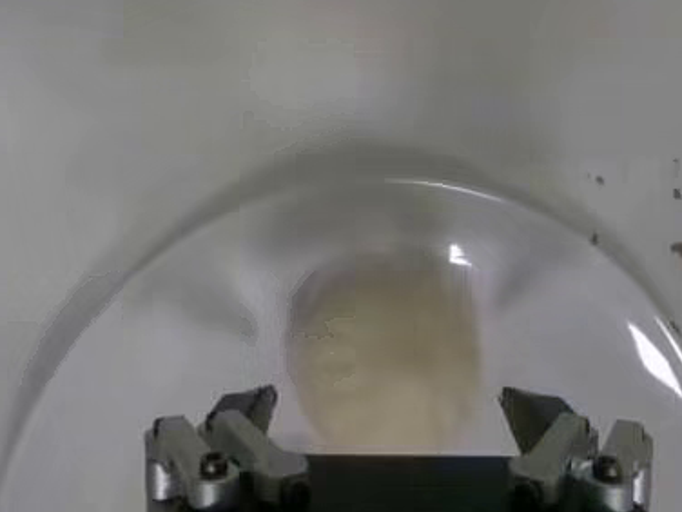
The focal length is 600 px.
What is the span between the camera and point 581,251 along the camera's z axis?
0.28 meters

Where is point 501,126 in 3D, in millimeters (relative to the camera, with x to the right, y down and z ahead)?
(79, -63, 287)

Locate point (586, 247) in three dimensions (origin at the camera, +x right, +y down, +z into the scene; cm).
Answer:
(11.8, -0.4, 27.9)

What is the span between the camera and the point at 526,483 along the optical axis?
0.15 m

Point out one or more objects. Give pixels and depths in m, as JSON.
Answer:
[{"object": "baozi", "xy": [383, 358], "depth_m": 0.267}]

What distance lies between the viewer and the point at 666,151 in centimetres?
29.5

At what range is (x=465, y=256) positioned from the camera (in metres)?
0.28

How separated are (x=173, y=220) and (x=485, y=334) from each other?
151 mm

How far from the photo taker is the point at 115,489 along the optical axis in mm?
251

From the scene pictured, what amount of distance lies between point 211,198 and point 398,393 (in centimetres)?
12.1

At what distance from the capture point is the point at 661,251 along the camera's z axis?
11.42 inches

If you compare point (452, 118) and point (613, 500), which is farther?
point (452, 118)

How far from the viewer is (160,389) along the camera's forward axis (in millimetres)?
257

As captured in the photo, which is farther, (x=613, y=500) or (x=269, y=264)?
(x=269, y=264)

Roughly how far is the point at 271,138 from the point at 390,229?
6.9 cm

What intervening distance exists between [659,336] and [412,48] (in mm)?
184

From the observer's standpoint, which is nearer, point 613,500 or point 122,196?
point 613,500

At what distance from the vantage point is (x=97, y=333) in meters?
0.25
